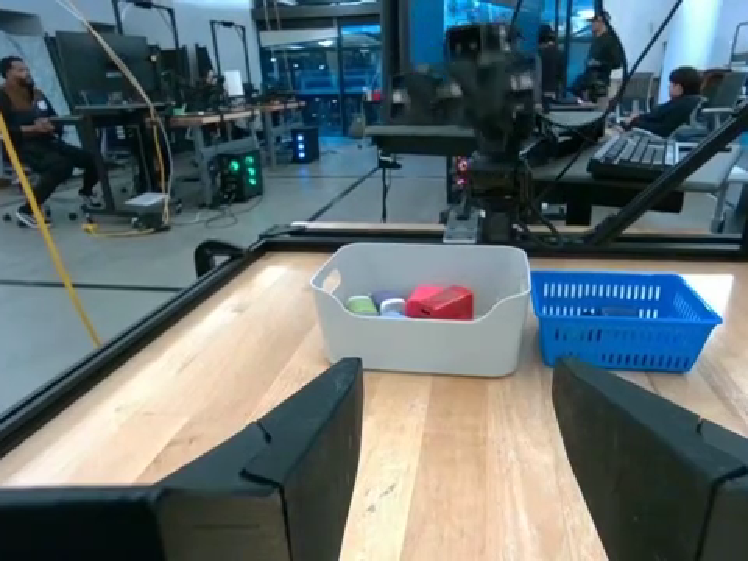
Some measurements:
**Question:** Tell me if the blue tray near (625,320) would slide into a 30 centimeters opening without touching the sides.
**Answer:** Yes

